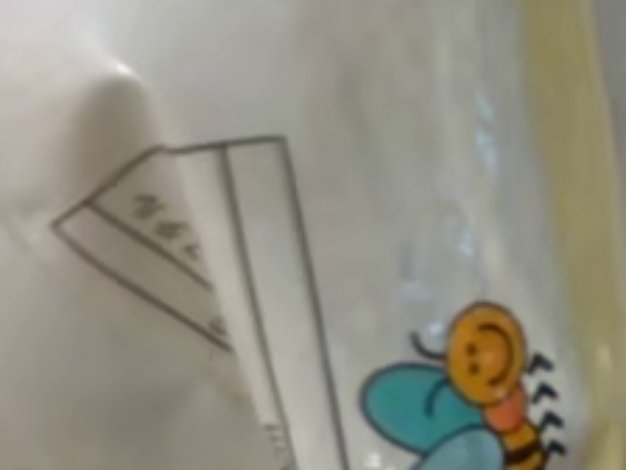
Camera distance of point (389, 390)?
77mm
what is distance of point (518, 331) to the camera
81mm
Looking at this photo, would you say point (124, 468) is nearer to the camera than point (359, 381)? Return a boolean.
false
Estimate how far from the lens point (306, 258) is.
79mm
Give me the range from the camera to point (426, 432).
76mm
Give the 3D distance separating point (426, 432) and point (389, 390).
5mm
